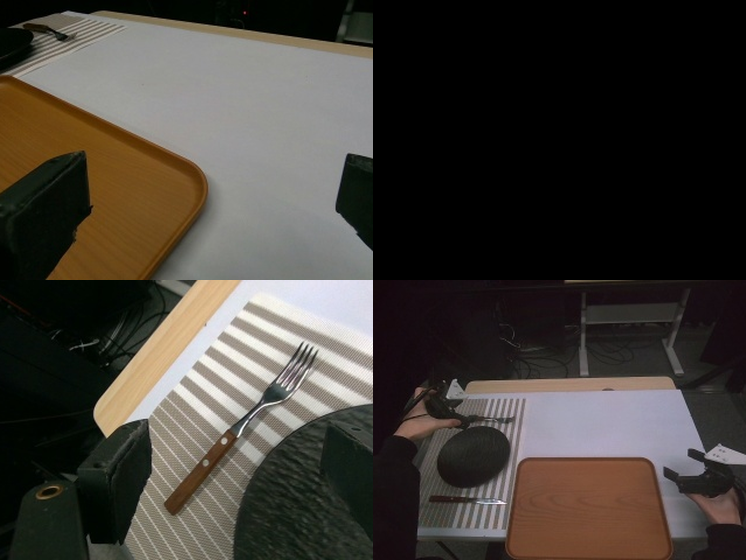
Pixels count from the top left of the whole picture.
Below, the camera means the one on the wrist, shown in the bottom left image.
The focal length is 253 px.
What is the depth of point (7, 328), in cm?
86.6
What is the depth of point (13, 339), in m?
0.889
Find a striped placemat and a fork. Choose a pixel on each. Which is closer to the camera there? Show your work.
Striped placemat: pixel (201, 390), depth ≈ 28.7 cm
Fork: pixel (247, 422), depth ≈ 24.2 cm
Compare the depths: 24.2 < 28.7
Closer: fork
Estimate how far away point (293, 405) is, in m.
0.233
